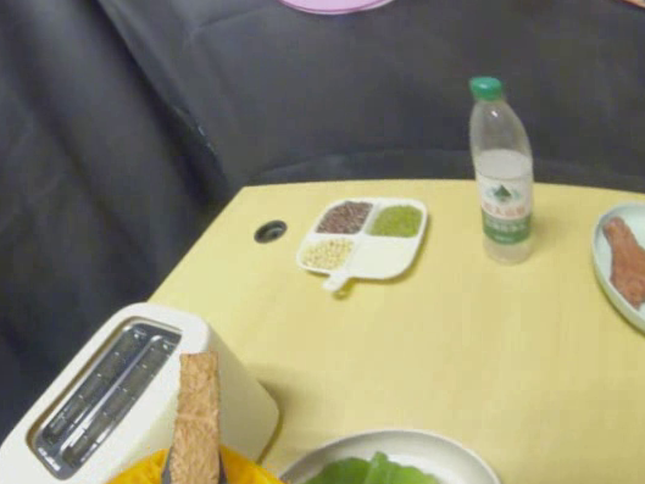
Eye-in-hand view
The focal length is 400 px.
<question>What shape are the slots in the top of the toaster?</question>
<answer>The slots are long, narrow rectangles.</answer>
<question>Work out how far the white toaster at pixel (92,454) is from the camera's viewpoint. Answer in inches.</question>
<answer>6.9 inches</answer>
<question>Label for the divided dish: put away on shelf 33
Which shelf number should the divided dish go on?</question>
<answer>Shelf 33</answer>
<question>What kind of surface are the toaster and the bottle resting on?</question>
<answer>They are resting on a pale yellow table top.</answer>
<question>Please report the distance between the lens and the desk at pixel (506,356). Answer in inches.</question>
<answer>13.5 inches</answer>
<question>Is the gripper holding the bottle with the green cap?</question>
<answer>No, the bottle is standing on its own, away from the gripper.</answer>
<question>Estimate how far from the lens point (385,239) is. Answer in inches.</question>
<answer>19.9 inches</answer>
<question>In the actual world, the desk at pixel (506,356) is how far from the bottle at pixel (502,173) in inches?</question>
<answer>7.6 inches</answer>
